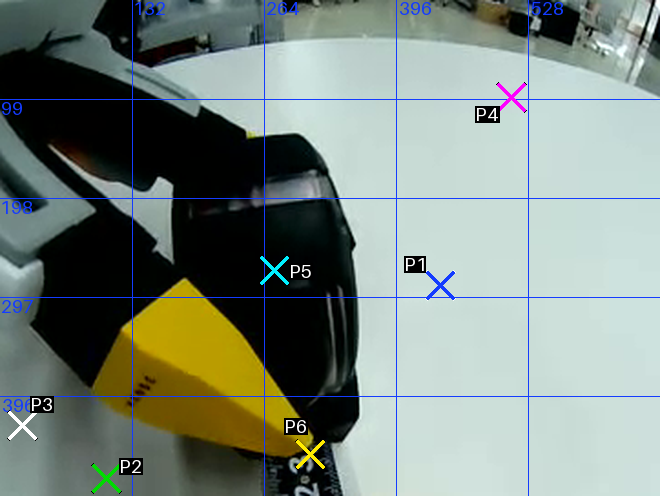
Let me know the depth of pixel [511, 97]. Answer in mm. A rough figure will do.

345 mm

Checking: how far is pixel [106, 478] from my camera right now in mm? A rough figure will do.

109 mm

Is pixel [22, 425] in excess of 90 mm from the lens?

Yes

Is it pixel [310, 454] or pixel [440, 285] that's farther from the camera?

Pixel [440, 285]

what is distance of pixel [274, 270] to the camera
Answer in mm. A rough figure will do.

86 mm

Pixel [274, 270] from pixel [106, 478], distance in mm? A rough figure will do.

110 mm

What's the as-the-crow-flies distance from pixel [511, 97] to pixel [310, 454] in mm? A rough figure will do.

379 mm

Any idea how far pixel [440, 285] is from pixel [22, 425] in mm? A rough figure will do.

207 mm

